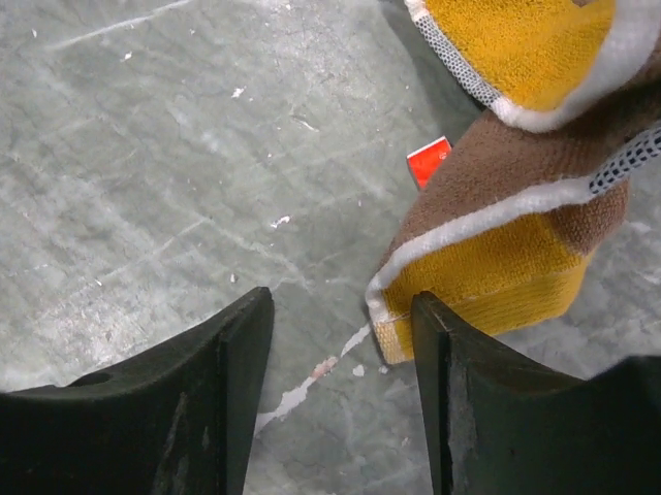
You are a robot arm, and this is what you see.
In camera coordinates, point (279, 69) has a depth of 6.2 inches.
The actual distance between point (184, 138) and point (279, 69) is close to 1.6 inches.
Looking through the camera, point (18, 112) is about 6.0 inches away.
